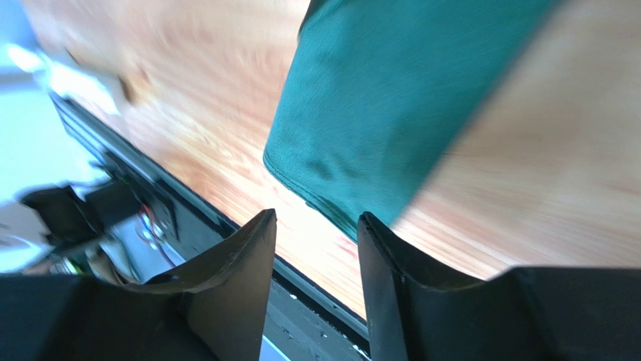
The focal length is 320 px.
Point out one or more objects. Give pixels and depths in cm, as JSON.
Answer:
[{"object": "napkin", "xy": [391, 98], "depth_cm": 15.1}]

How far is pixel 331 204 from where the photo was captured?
0.210 meters

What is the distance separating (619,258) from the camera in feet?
0.390

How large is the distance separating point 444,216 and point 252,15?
0.155 meters

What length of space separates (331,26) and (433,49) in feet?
0.169

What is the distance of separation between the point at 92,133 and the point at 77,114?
5.8 centimetres

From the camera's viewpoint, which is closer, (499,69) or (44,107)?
(499,69)

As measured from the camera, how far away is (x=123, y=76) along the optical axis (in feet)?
1.147

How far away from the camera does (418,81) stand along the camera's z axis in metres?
0.140

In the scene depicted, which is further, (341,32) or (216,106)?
(216,106)

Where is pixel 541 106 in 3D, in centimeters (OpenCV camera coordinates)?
(8.1, -2.6, 11.5)

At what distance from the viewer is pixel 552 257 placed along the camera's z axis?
13.5 centimetres

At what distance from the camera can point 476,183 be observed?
143 millimetres

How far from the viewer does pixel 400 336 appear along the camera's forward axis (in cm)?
7.3

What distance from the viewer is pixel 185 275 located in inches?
3.01

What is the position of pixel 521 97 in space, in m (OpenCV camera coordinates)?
(0.075, -0.030, 0.117)

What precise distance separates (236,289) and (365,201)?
11.9 cm

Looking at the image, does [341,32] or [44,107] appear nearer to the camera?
[341,32]
